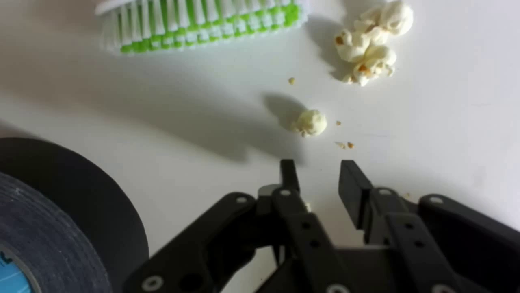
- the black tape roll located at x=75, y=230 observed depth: 15 centimeters
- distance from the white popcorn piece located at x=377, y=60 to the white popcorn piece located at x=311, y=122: 5 centimeters
